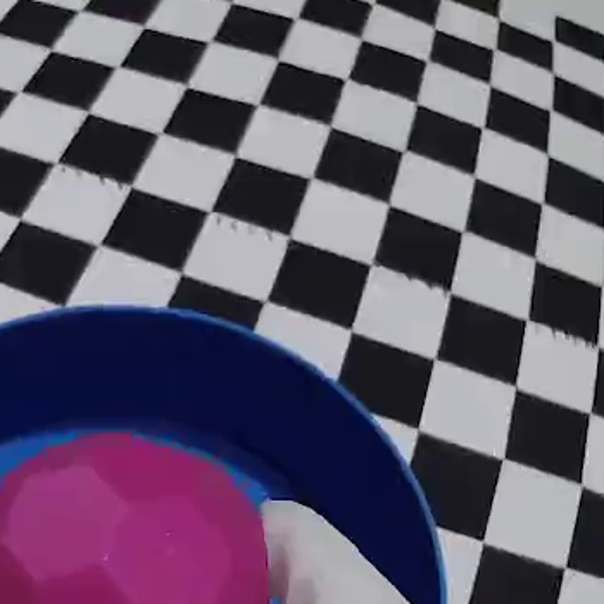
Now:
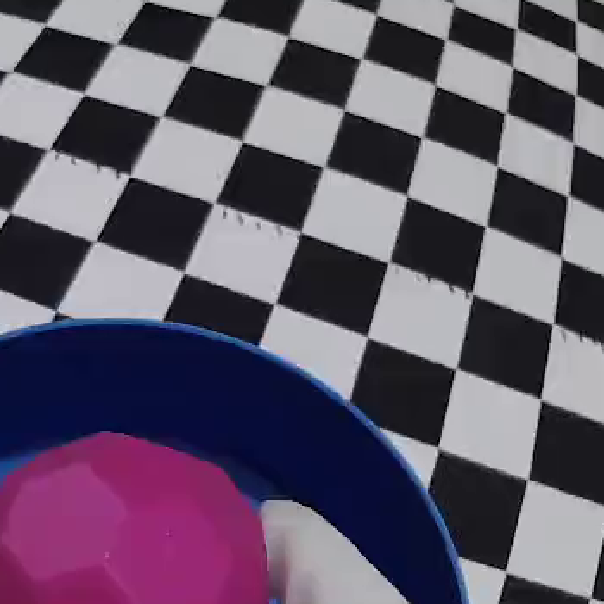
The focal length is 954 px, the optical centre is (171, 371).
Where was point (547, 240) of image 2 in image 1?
[522, 244]
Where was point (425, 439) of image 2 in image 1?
[405, 420]
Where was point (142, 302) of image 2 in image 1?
[142, 298]
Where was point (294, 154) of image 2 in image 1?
[283, 167]
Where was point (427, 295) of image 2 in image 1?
[407, 294]
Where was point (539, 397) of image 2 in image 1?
[514, 385]
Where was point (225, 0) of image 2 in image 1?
[219, 26]
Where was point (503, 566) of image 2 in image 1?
[480, 537]
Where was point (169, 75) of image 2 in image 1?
[167, 95]
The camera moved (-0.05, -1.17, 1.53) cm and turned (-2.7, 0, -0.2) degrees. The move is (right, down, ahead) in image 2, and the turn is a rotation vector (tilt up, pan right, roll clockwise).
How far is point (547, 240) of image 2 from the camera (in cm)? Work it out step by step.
In image 1: (522, 244)
Lens distortion: too large to triangulate
Estimated depth ≈ 20.7 cm
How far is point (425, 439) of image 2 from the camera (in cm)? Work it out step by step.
In image 1: (405, 420)
Lens distortion: too large to triangulate
Estimated depth ≈ 18.1 cm
